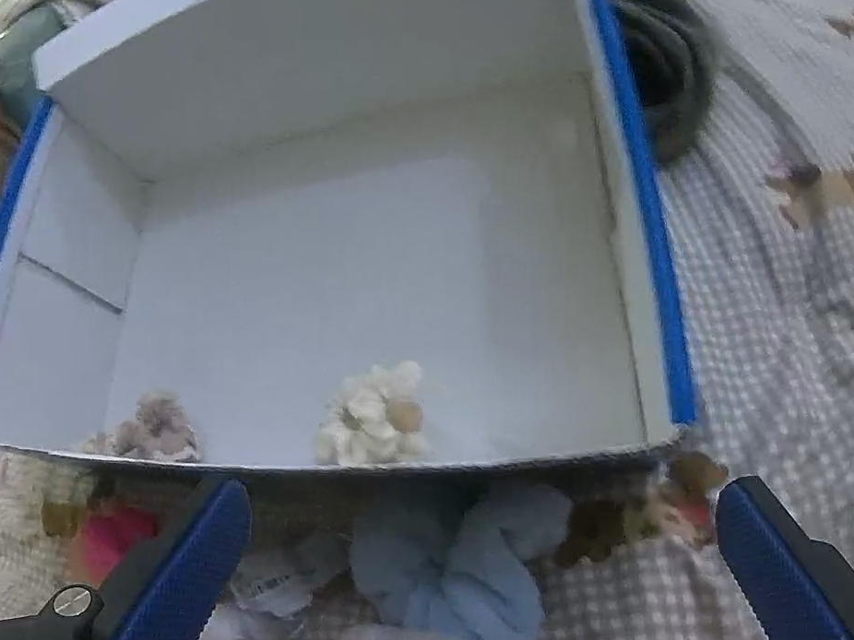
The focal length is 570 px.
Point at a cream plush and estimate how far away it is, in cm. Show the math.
Pixel: (376, 416)
Endpoints: (366, 372), (371, 464)
Size in the image = √((371 − 366)² + (464 − 372)²) = 92 px
Physical size ≈ 4.0 cm
Depth = focal length × physical size ÷ size in the image = 570 × 4.0 ÷ 92 = 24.8 cm
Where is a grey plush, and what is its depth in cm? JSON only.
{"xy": [160, 420], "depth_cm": 28.9}
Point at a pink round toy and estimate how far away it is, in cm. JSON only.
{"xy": [118, 536], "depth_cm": 23.0}
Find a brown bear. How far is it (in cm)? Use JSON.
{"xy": [611, 527], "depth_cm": 21.0}
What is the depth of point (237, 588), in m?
0.21
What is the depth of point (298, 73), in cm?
29.4
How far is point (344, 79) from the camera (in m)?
0.30
